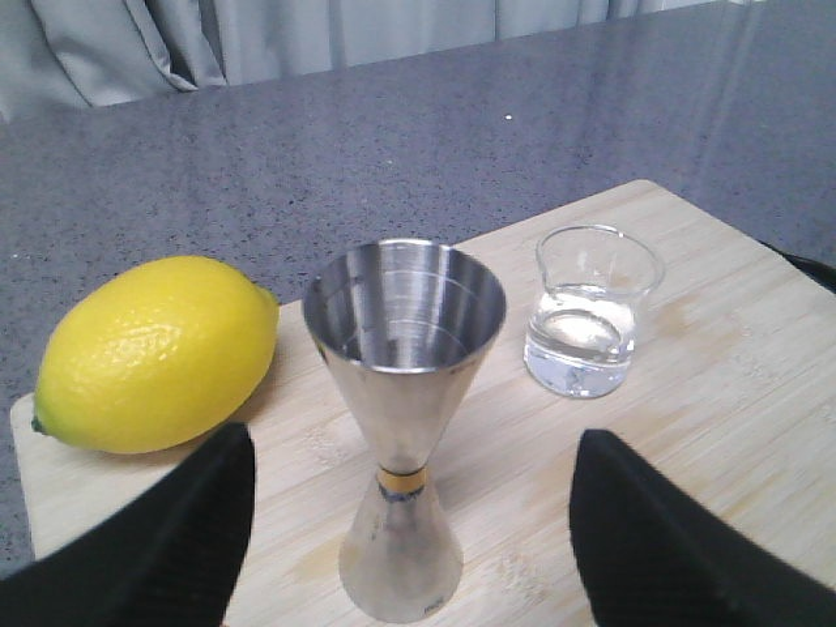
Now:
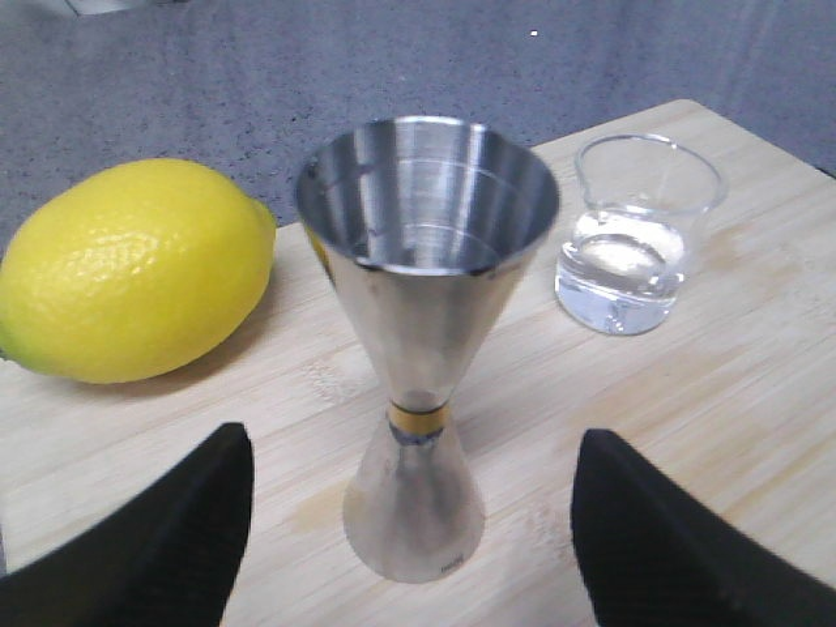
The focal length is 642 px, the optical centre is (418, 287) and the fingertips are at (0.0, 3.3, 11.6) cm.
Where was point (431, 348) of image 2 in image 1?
[411, 425]
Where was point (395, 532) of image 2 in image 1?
[384, 579]
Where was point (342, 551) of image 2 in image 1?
[339, 597]
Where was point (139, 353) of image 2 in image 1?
[163, 426]
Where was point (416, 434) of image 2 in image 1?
[401, 492]
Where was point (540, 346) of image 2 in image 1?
[510, 410]
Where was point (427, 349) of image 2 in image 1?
[408, 425]
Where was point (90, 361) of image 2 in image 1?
[121, 434]
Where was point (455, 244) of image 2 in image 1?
[429, 336]
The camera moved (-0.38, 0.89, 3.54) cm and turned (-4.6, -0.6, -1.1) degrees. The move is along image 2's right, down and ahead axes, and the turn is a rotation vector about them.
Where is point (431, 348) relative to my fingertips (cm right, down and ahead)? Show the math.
In image 1: (411, 425)
Lens distortion: small
Corrected for the turn = (411, 425) rotated by (4.6, 0.6, 1.1) degrees = (416, 372)
Shift in y = 372 − 348 = 24 px
Pixels from centre = 372 − 287 = 85 px
Depth = (focal length × move down − pixels from centre × move ahead) ÷ shift = (642 × 0.89 − 85 × 3.54) ÷ 24 = (571.38 − 300.9) ÷ 24 = 270.48 ÷ 24 = 11.3 cm
Right of the camera = (x − centre x) × depth ÷ focal length = (431 − 418) × 11.3 ÷ 642 = 0.2 cm
Down from the camera = (y − centre y) × depth ÷ focal length = (348 − 287) × 11.3 ÷ 642 = 1.1 cm
Offset = (right, down, depth) − fingertips = (0.2, 1.1, 11.3) − (0.0, 3.3, 11.6) = (0.2, -2.2, -0.3) cm
If I closed now, would that point be between the fingertips? no
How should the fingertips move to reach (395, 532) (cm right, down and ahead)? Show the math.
In image 1: (384, 579)
Lens distortion: small
Corrected for the turn = (384, 579) rotated by (4.6, 0.6, 1.1) degrees = (387, 518)
Shift in y = 518 − 532 = -14 px
Pixels from centre = 518 − 287 = 231 px
Depth = (focal length × move down − pixels from centre × move ahead) ÷ shift = (642 × 0.89 − 231 × 3.54) ÷ (-14) = (571.38 − 817.74) ÷ (-14) = -246.36 ÷ (-14) = 17.6 cm
Right of the camera = (x − centre x) × depth ÷ focal length = (395 − 418) × 17.6 ÷ 642 = -0.6 cm
Down from the camera = (y − centre y) × depth ÷ focal length = (532 − 287) × 17.6 ÷ 642 = 6.7 cm
Offset = (right, down, depth) − fingertips = (-0.6, 6.7, 17.6) − (0.0, 3.3, 11.6) = (-0.6, 3.4, 6.0) cm
If I closed now, would that point be between the fingertips? no
